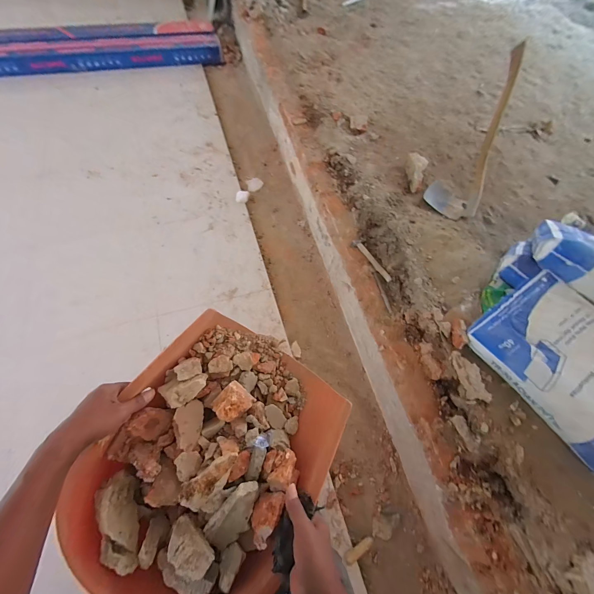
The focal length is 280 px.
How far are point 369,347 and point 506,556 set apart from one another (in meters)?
0.774

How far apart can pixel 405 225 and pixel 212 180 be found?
127.0cm

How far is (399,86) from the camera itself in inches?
81.89

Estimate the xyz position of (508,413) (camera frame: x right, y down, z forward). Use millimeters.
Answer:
(759, 418, 1020)

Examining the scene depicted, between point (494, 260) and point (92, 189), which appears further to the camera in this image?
point (92, 189)

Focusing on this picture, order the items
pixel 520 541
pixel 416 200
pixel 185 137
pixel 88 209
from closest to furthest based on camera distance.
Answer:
pixel 520 541
pixel 416 200
pixel 88 209
pixel 185 137

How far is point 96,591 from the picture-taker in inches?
15.68

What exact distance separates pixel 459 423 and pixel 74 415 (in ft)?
3.756

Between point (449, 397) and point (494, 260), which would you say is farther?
point (494, 260)

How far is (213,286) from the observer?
1.538m

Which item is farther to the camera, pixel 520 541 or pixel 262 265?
pixel 262 265

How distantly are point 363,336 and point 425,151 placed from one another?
4.150ft

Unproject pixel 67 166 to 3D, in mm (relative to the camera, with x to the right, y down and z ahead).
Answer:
(-1446, -824, 1790)

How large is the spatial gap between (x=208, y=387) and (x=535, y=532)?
1.059 m

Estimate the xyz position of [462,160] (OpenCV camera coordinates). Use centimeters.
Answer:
(101.5, -84.2, 174.7)

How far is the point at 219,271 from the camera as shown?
1.588 metres

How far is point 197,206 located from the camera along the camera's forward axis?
1761 mm

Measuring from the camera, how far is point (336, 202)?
1.531 meters

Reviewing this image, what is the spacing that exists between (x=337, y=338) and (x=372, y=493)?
67.2 centimetres

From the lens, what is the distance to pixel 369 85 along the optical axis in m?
2.024

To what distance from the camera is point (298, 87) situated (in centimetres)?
198.1

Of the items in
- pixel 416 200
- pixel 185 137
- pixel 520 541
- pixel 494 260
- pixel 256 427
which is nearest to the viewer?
pixel 256 427

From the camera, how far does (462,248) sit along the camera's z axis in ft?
4.442
